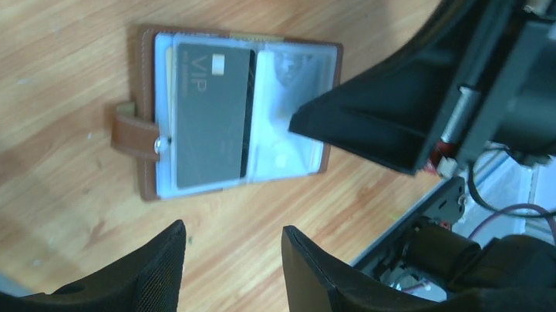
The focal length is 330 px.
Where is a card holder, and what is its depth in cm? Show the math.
Pixel: (225, 82)
Edges: (216, 189), (233, 33)
Size in pixels = √((233 - 216)² + (189 - 33)²) = 157 px
Real size ≈ 9.9 cm
Distance from the camera = focal length · real size / size in pixels = 330 · 9.9 / 157 = 20.8 cm
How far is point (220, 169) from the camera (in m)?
0.223
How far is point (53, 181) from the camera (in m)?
0.185
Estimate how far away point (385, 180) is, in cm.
34.2
